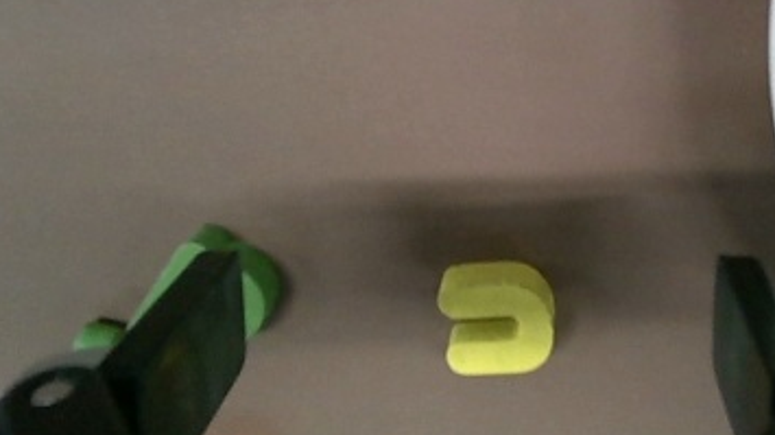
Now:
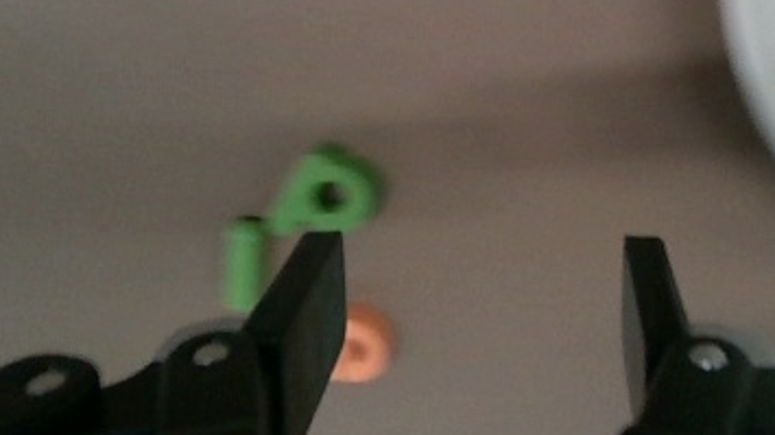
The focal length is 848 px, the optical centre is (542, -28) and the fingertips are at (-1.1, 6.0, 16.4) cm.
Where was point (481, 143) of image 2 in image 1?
[417, 244]
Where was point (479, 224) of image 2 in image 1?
[406, 348]
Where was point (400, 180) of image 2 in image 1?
[308, 284]
